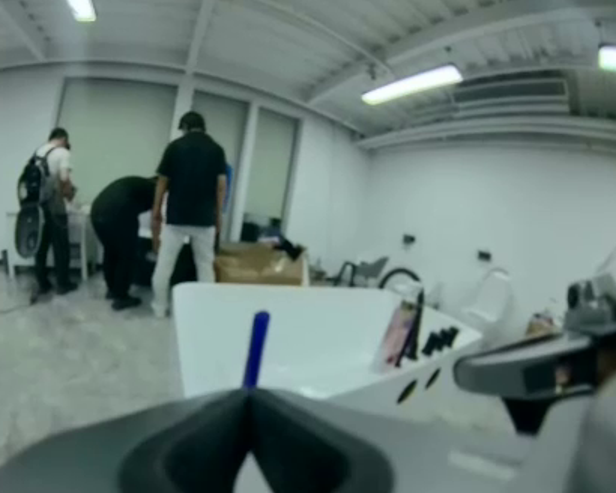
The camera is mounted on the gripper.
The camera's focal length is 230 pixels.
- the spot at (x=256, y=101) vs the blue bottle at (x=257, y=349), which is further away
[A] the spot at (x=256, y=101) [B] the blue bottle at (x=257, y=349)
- [A] the spot at (x=256, y=101)
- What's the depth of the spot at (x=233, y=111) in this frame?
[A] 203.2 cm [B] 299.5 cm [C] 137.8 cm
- [B] 299.5 cm
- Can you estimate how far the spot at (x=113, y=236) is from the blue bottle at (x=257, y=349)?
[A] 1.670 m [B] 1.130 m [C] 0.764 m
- [A] 1.670 m
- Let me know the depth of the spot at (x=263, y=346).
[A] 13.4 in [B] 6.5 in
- [A] 13.4 in
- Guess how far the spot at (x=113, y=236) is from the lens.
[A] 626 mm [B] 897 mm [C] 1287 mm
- [C] 1287 mm
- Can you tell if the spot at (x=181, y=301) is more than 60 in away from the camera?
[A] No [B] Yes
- [A] No
